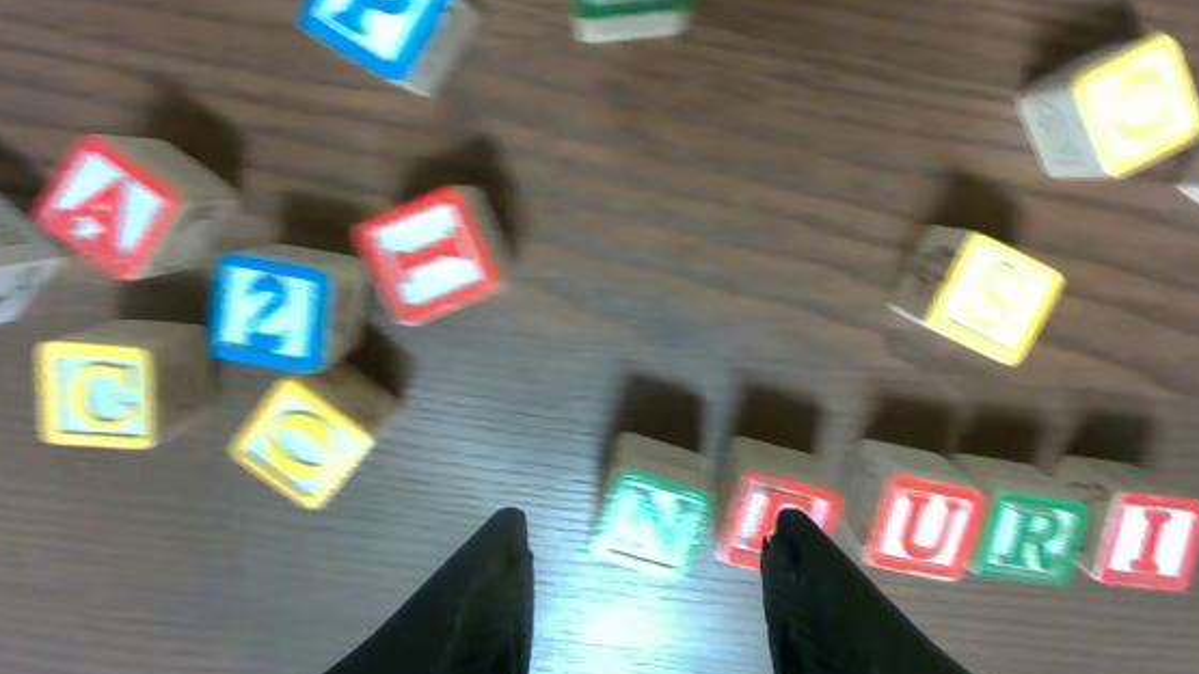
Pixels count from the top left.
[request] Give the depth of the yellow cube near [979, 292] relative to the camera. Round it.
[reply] About 20 centimetres.
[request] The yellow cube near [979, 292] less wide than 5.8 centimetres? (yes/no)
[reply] Yes.
